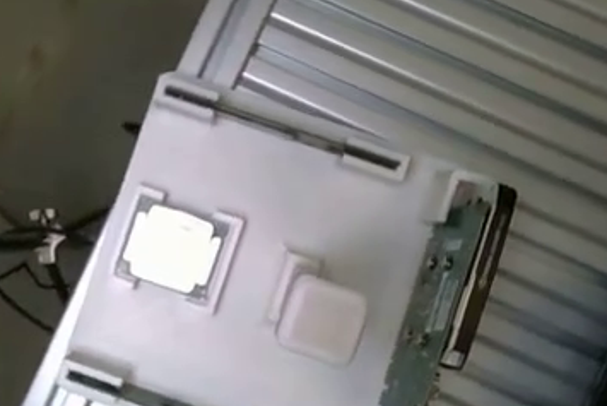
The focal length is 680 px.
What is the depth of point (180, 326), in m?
0.390
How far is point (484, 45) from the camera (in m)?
0.396
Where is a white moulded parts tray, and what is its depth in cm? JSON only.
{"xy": [253, 298], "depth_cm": 38.7}
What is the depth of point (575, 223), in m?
0.389
